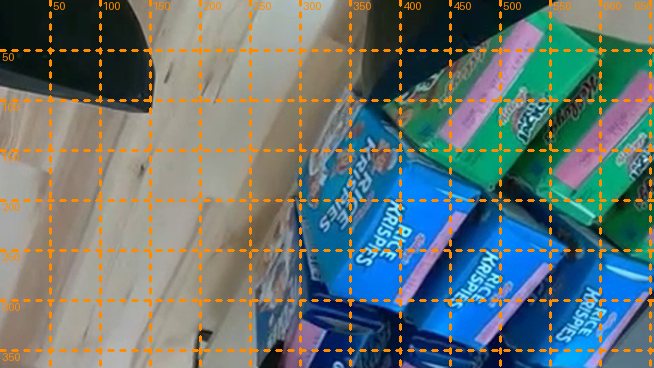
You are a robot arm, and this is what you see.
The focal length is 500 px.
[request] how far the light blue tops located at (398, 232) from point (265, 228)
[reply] 0.205 meters
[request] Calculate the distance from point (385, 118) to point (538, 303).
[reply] ~0.136 meters
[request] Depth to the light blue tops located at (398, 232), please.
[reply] The camera is 0.218 meters from the light blue tops located at (398, 232).
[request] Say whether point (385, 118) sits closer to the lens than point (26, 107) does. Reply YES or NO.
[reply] YES.
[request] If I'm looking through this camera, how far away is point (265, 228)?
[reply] The depth is 0.405 meters.
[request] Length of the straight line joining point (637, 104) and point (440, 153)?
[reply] I get 0.083 meters.
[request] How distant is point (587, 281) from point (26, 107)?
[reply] The distance is about 0.363 meters.
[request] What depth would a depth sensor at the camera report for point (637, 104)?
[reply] 0.205 meters.
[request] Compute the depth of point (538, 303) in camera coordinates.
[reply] Estimated at 0.280 meters.
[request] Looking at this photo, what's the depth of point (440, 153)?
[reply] Estimated at 0.204 meters.
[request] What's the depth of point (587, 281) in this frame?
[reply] 0.253 meters from the camera.
